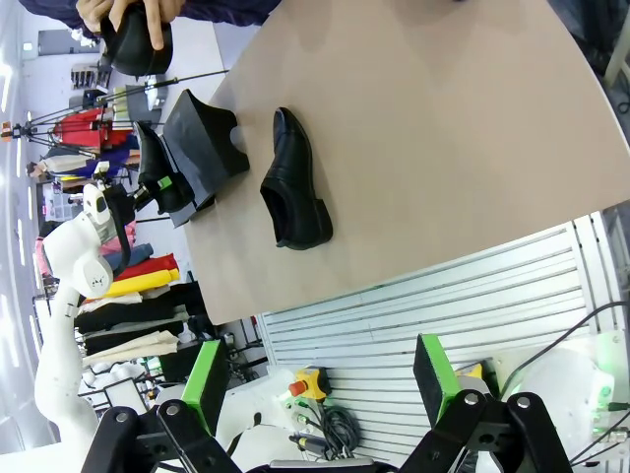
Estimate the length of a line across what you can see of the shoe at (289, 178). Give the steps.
True span ≈ 9.2 cm
Edges: (261, 187), (311, 173)
Apparent span = √((311 - 261)² + (187 - 173)²) = 52 px
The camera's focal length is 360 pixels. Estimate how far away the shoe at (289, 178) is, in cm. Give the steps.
Distance from the camera = focal length · true span / apparent span = 360 · 9.2 / 52 = 63.7 cm
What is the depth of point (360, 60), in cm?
51.5
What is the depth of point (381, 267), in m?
0.564
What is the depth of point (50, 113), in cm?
331.9
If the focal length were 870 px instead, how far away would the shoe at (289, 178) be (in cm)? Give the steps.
Distance from the camera = focal length · true span / apparent span = 870 · 9.2 / 52 = 153.9 cm
